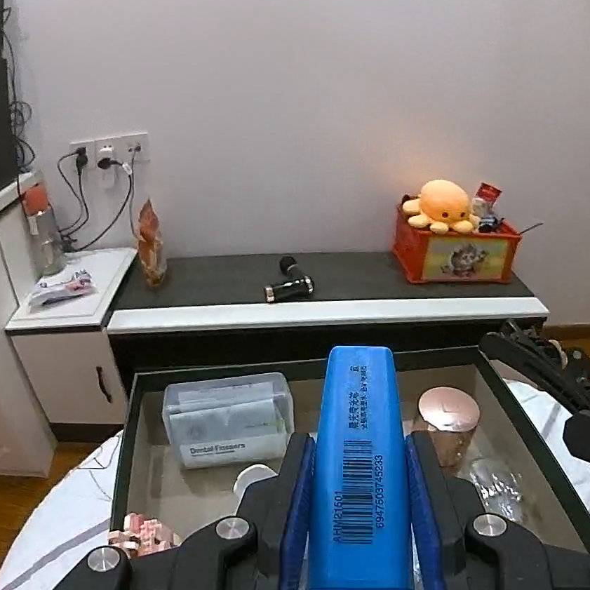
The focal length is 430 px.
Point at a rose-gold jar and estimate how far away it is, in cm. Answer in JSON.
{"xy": [445, 411], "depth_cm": 29.6}
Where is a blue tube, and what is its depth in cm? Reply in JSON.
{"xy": [359, 572], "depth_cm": 8.7}
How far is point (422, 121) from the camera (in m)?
1.15
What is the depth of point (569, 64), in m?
1.08
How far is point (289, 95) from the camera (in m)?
1.04
